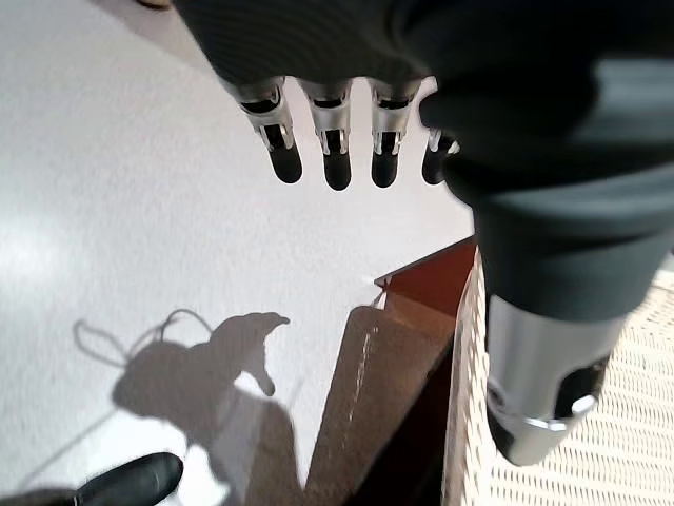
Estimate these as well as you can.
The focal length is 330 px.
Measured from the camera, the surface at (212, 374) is forty-nine centimetres away.
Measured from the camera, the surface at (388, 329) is sixty-four centimetres away.
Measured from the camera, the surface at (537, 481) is twenty-six centimetres away.
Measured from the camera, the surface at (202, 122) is sixty-four centimetres away.
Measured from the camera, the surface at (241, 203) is sixty-one centimetres away.
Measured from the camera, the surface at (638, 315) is thirty-five centimetres away.
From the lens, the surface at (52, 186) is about forty-nine centimetres away.
